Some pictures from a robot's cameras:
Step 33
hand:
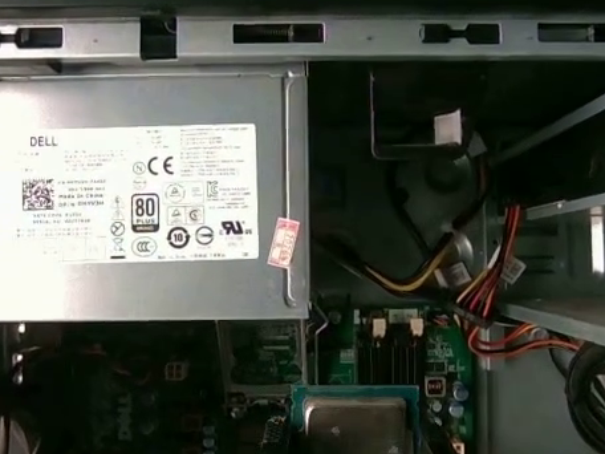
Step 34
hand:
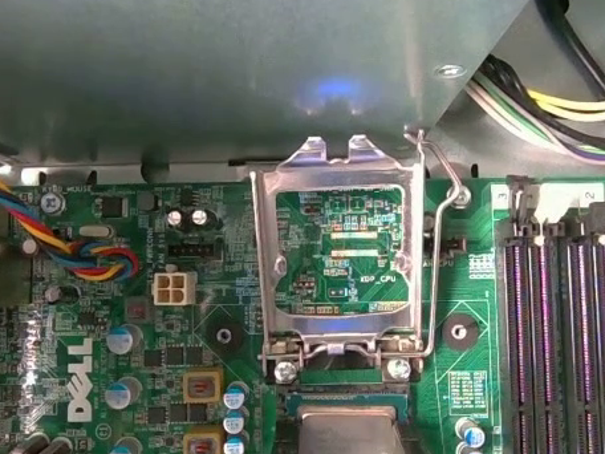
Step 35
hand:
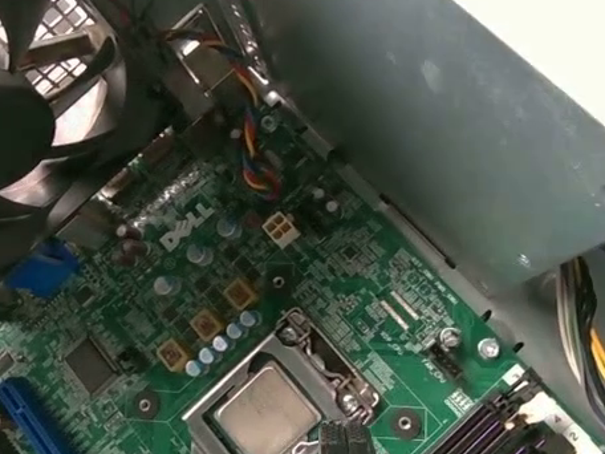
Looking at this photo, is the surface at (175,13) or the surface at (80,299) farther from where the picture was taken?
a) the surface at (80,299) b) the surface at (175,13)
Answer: a)
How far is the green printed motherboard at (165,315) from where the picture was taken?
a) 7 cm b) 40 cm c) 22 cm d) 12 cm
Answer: c)
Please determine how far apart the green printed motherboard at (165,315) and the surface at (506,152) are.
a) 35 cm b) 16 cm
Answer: b)
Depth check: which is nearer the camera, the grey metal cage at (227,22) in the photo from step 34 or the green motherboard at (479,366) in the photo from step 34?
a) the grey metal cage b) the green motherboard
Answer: a)
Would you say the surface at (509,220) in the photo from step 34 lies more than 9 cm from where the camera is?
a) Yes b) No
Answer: a)
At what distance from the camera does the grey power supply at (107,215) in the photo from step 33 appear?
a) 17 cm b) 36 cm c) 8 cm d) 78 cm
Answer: a)
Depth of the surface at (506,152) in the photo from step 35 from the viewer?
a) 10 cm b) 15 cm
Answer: a)
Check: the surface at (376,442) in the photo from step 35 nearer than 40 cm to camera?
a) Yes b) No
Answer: a)
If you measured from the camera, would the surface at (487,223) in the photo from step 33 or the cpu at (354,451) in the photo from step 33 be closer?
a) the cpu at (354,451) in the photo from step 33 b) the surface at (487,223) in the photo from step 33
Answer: a)
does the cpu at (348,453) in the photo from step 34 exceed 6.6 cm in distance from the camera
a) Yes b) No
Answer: a)
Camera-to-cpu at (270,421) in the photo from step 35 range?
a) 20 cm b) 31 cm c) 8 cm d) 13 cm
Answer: a)
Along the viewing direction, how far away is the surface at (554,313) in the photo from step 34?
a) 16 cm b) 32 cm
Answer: a)
